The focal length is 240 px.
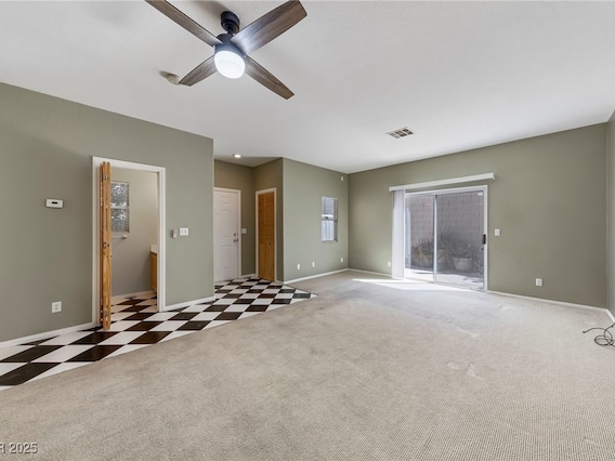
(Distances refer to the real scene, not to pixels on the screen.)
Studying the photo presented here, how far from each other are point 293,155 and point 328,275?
2999mm

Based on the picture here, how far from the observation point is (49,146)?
9.74 feet

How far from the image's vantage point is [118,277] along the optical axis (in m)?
4.43

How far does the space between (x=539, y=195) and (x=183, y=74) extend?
532 centimetres

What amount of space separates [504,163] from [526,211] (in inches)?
36.4

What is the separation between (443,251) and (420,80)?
3.73m

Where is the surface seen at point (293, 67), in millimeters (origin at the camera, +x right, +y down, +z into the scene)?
(-112, -1528, 2304)

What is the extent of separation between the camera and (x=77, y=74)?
101 inches

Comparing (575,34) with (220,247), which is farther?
(220,247)

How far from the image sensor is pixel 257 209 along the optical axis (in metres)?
6.14

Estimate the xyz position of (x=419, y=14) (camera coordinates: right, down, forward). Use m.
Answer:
(0.80, -1.52, 1.67)

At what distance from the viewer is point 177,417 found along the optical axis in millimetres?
1670

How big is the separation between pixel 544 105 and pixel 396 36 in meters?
2.43

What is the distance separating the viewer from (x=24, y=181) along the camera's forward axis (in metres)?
2.84

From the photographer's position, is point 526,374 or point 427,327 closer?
point 526,374

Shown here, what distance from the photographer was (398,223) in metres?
5.73

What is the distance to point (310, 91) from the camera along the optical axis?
8.83ft

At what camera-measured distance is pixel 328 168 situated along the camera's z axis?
626 cm

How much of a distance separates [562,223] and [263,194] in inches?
220

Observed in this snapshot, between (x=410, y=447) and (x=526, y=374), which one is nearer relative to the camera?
(x=410, y=447)

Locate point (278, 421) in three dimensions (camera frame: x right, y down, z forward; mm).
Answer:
(-175, 1234, 1595)

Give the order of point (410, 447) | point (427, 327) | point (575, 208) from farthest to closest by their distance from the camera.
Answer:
point (575, 208)
point (427, 327)
point (410, 447)

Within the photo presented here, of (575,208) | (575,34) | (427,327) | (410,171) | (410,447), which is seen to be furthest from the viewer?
(410,171)
